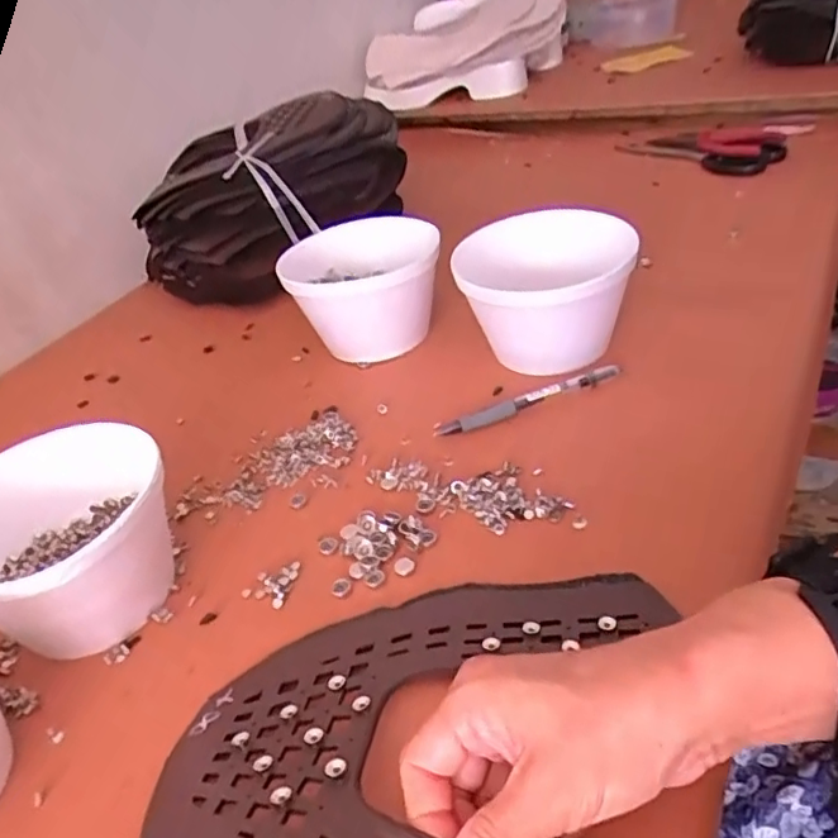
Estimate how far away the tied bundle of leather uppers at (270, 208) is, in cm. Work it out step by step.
Edges: (146, 259), (405, 153)
Actual size ≈ 28.7 cm
Size in the image = √((405 − 146)² + (259 − 153)²) = 280 px
Focal length ≈ 710 px
Distance = focal length × actual size / size in the image = 710 × 28.7 / 280 = 72.8 cm
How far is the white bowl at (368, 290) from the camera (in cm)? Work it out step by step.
Edges: (275, 272), (435, 272)
Actual size ≈ 13.1 cm
Size in the image = 435 − 275 = 160 px
Distance = focal length × actual size / size in the image = 710 × 13.1 / 160 = 58.1 cm
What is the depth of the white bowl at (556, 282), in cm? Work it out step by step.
Edges: (450, 258), (637, 258)
Actual size ≈ 13.6 cm
Size in the image = 637 − 450 = 187 px
Distance = focal length × actual size / size in the image = 710 × 13.6 / 187 = 51.6 cm
